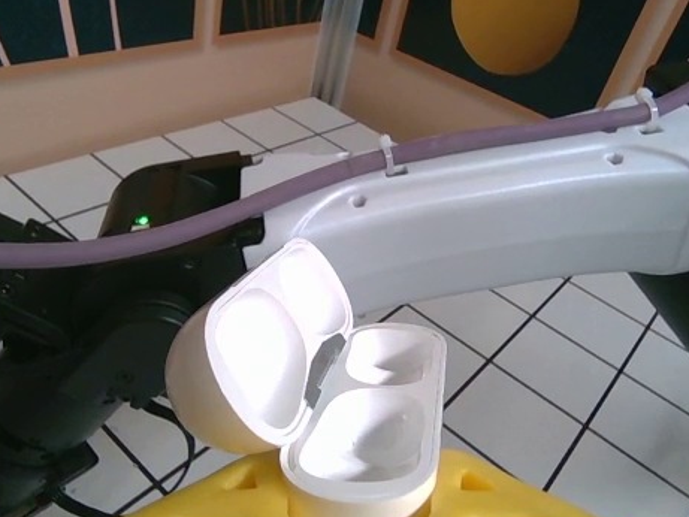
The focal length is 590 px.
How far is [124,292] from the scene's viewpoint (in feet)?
0.67

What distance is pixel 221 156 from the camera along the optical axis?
0.25 metres

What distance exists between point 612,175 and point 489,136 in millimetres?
46

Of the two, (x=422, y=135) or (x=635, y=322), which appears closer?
(x=635, y=322)

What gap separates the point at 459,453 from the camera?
8.6 centimetres

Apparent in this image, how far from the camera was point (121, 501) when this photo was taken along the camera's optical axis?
14.85 inches

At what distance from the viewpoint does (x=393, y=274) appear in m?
0.22

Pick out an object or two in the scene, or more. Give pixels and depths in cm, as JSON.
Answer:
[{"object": "open case", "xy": [368, 419], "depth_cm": 8.8}]

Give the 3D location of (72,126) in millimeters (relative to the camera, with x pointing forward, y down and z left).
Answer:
(675, -151, 311)

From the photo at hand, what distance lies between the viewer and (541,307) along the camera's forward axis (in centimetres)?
64.3

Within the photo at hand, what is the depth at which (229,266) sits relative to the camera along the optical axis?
0.656 ft

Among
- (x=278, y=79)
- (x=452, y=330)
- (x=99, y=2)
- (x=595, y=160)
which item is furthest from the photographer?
(x=278, y=79)

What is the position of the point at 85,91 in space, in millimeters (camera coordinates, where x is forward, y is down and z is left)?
(668, -188, 292)

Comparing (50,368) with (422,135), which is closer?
(50,368)

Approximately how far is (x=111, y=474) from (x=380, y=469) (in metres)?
0.37

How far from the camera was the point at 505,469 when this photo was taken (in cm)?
46.0

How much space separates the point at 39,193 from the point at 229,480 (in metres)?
0.62

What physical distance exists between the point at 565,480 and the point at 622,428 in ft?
0.32
